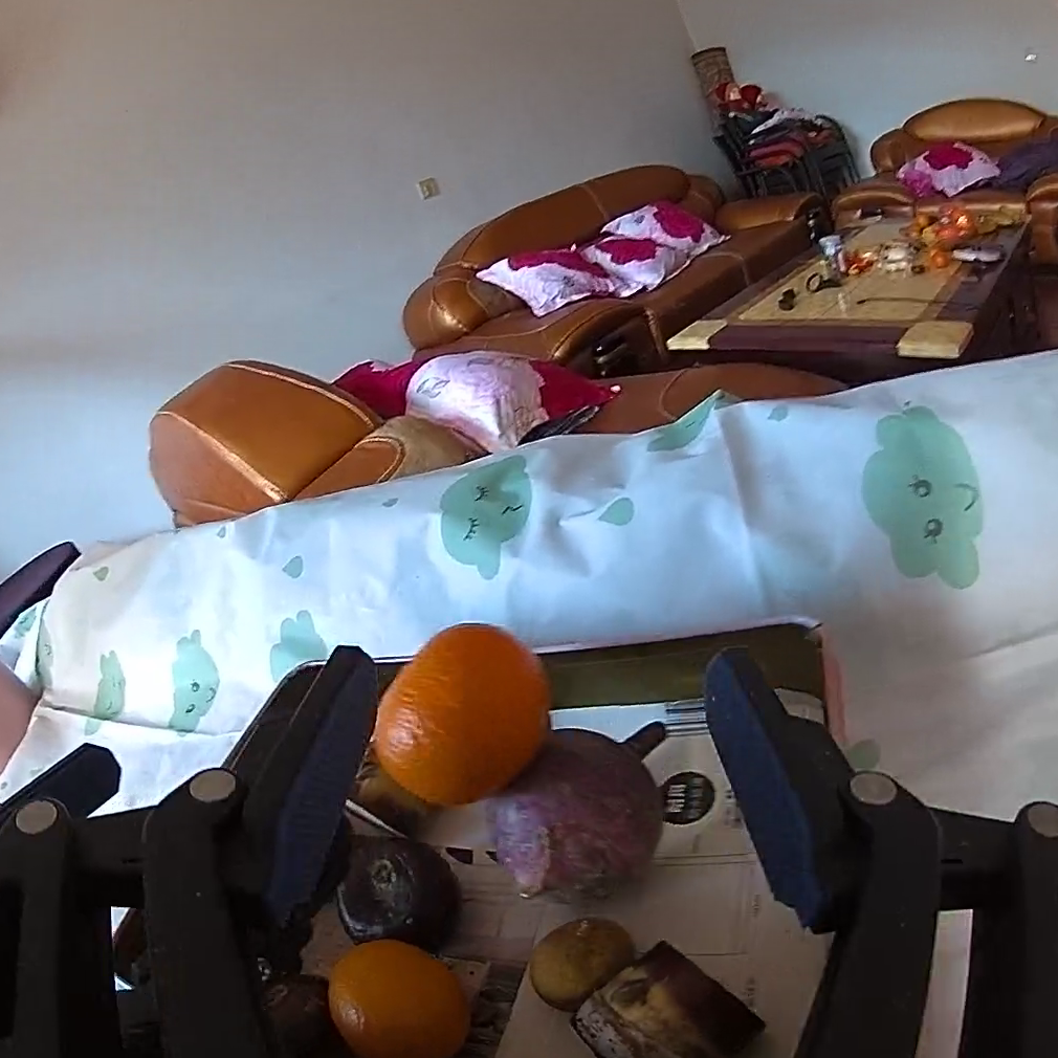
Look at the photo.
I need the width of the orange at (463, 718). 39 mm
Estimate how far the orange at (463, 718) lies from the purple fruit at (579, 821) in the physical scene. 38 mm
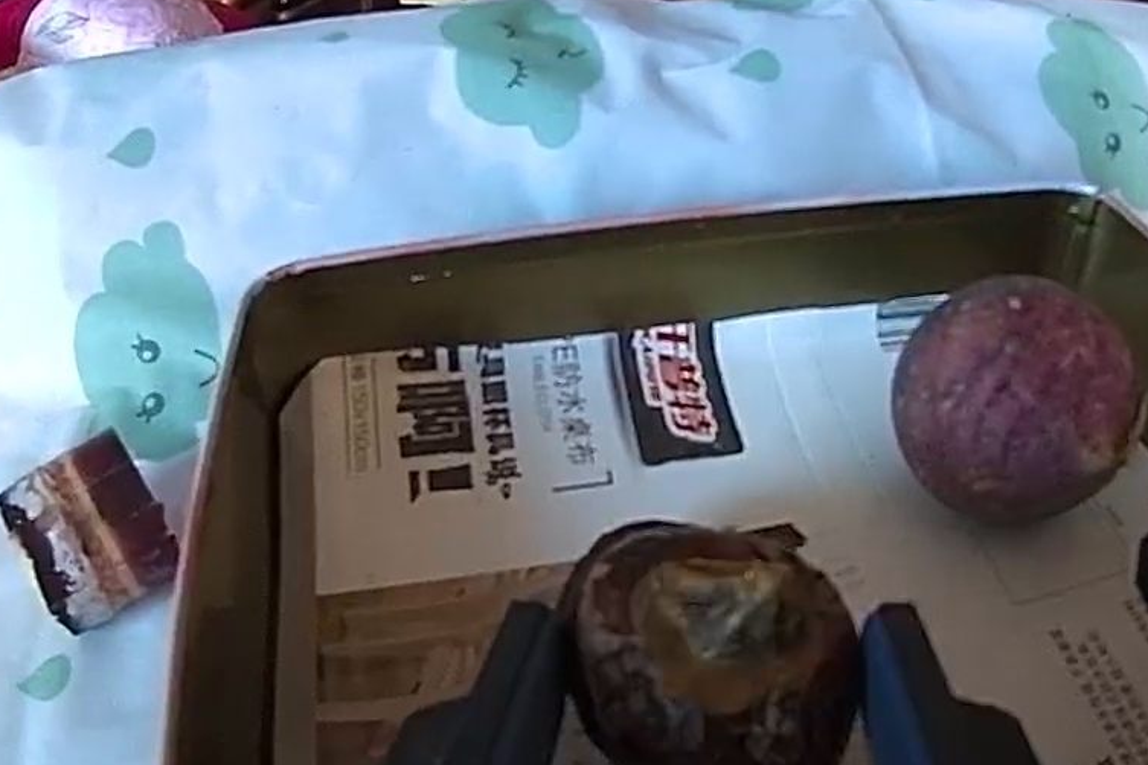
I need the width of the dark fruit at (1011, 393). 48 mm
